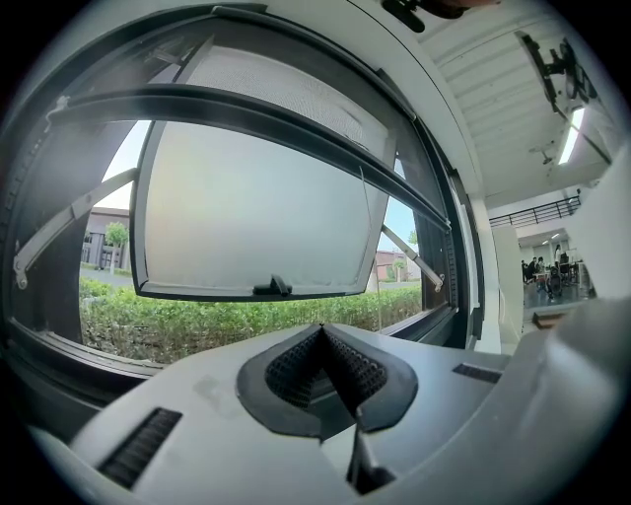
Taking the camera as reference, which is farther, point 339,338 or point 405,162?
point 405,162

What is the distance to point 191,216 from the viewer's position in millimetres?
294

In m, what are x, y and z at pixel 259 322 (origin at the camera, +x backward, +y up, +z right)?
(-0.896, -0.463, -0.391)

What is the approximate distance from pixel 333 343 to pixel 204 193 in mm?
409

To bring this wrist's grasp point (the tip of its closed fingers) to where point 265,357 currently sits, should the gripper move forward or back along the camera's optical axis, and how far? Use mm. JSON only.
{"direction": "back", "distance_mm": 48}

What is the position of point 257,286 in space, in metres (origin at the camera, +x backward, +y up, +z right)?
(-0.408, -0.100, -0.177)

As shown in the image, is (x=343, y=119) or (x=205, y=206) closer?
(x=205, y=206)

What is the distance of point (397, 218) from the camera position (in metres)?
0.53

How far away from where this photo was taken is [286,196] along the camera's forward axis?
40.2 centimetres

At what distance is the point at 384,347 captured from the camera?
0.223 ft

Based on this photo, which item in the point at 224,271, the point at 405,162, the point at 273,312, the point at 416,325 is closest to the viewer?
the point at 416,325

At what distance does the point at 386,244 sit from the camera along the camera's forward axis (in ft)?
1.85

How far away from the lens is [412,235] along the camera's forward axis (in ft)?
1.57

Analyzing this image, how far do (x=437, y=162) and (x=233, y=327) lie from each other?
138.8 centimetres

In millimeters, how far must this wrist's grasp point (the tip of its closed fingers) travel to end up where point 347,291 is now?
483

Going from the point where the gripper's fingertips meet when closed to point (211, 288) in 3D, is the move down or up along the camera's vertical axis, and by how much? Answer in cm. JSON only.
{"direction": "down", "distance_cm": 4.5}

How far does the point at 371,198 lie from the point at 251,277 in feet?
1.67

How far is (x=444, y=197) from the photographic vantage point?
1.225 ft

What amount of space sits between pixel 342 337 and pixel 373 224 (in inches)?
21.98

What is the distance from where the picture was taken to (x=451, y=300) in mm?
320

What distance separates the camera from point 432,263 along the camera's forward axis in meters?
0.40

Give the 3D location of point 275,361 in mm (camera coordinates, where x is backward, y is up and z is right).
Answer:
(-61, -53, -21)

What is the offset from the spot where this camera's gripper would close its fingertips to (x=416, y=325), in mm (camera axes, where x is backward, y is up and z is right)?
(-90, -65, 148)

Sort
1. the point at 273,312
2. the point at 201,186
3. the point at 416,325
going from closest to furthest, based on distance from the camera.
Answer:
the point at 416,325 → the point at 201,186 → the point at 273,312

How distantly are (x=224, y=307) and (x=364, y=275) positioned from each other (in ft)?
2.95

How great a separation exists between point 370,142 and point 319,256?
49.0cm
